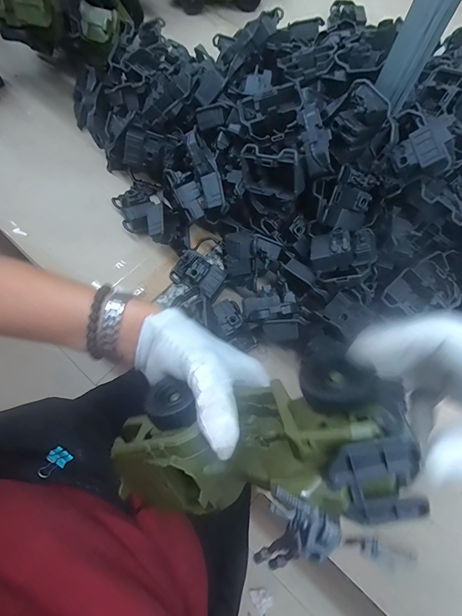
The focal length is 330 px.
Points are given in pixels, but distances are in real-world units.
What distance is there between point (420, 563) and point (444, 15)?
510mm

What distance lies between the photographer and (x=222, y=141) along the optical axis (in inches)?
15.87

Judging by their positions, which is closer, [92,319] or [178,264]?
[92,319]

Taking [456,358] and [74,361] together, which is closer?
[456,358]

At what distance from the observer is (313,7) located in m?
0.72

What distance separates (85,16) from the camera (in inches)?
18.90

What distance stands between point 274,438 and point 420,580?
28.1 centimetres

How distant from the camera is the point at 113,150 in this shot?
1.423 feet

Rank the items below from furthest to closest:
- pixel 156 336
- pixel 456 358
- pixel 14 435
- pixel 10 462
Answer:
1. pixel 14 435
2. pixel 10 462
3. pixel 156 336
4. pixel 456 358

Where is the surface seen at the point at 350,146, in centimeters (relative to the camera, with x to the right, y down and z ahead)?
(12.4, -16.8, 34.1)

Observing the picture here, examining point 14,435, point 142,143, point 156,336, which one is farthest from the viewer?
point 142,143

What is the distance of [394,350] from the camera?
0.18 meters

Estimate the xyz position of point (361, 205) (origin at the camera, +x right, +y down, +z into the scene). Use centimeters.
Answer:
(13.9, -11.0, 35.0)

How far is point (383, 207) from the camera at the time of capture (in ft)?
1.28

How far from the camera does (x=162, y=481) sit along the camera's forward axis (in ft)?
0.71

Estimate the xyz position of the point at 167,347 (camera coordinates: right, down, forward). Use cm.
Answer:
(-4.6, 2.9, 23.6)

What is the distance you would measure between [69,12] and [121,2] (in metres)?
0.16

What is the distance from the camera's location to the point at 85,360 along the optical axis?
437mm

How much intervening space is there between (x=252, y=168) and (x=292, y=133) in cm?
5.3

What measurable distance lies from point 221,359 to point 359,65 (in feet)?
1.16

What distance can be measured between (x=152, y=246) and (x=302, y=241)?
0.19 m

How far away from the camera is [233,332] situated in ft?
1.24

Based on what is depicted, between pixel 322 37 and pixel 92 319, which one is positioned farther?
pixel 322 37
